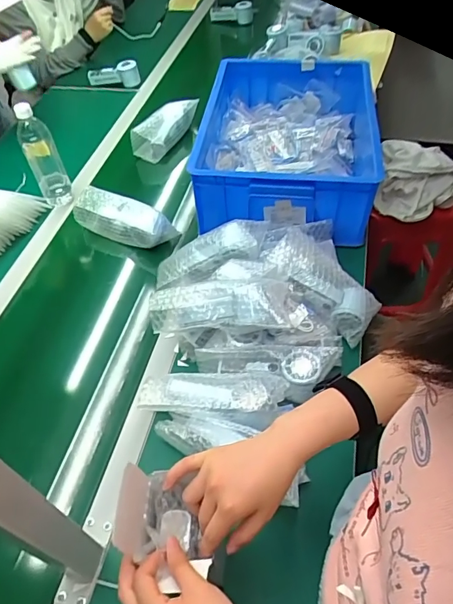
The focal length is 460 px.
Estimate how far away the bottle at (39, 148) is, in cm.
97.6
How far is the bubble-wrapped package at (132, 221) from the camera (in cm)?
94.1
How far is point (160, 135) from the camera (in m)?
1.127
